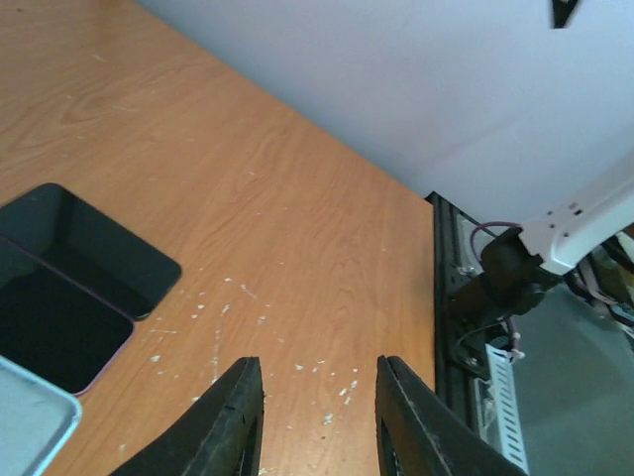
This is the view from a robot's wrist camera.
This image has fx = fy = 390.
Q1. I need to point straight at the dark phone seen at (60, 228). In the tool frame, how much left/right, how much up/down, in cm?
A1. Left by 22.0 cm; down by 5.8 cm

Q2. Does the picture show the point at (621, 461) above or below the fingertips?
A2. Below

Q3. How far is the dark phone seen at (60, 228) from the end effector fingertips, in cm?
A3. About 32.2 cm

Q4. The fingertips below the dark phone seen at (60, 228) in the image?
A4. Yes

